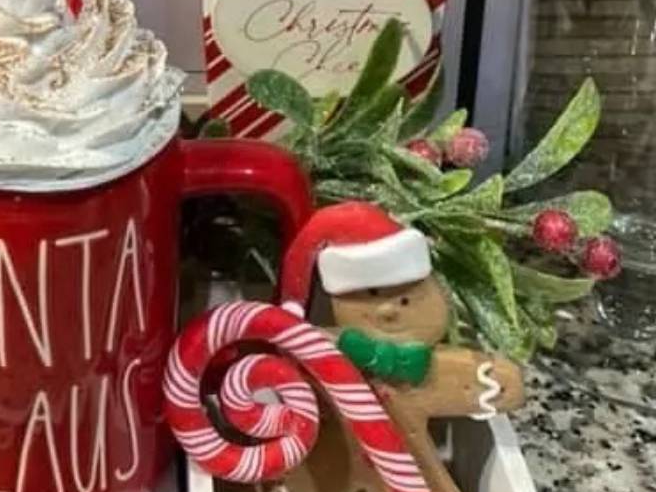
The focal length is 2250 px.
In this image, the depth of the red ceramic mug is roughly 634 mm.
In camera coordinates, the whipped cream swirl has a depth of 623 mm.
